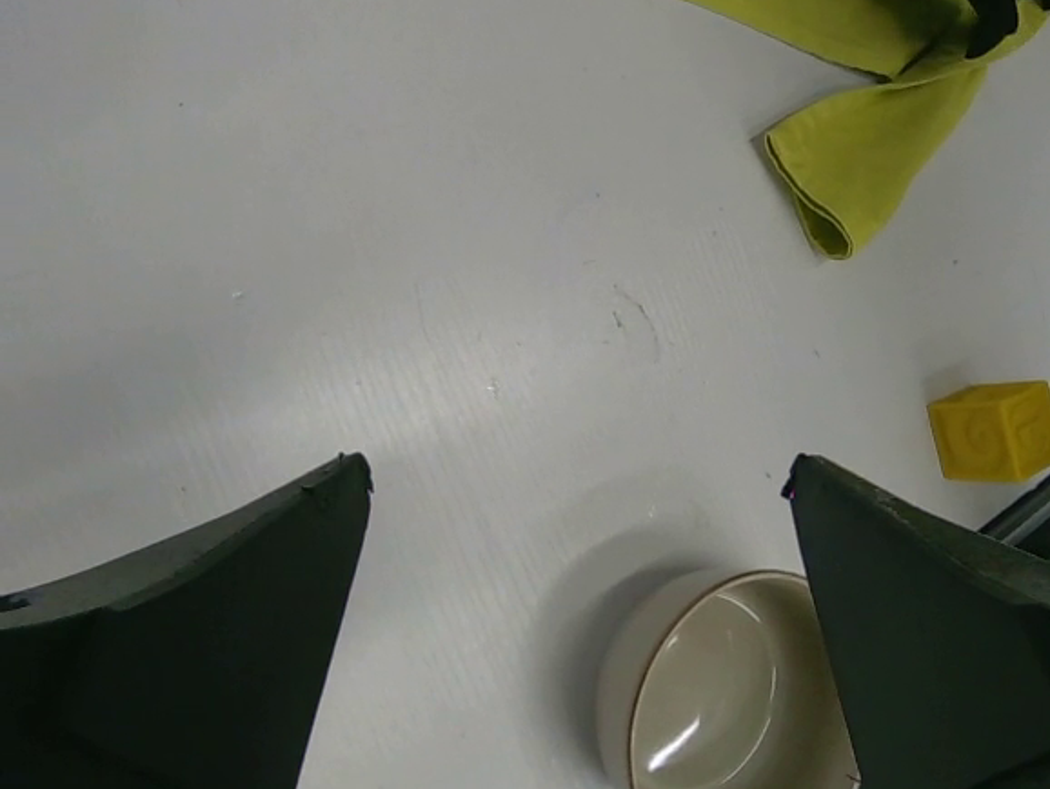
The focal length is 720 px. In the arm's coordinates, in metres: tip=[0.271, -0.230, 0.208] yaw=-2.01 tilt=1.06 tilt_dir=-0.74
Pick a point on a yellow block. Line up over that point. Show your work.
Yellow block: at (1000, 431)
Going straight down, the gripper lands at: (386, 463)
Offset right in the image: about 0.365 m
Offset up in the image: about 0.018 m
Image right, in the arm's axes = (cos(yaw), sin(yaw)) = (cos(-2.01), sin(-2.01)) = (-0.425, -0.905)
Image up, in the arm's axes = (-sin(yaw), cos(yaw)) = (0.905, -0.425)
Move = offset right * image right + offset up * image up = 0.365 * (-0.425, -0.905) + 0.018 * (0.905, -0.425) = (-0.139, -0.338) m
Target = tip + move = (0.271, -0.230) + (-0.139, -0.338) = (0.132, -0.568) m
Length of the move = sqrt((-0.139)^2 + (-0.338)^2) = 0.365 m
Lined up to begin with (within 0.02 m)? 0.365 >= 0.02, so no
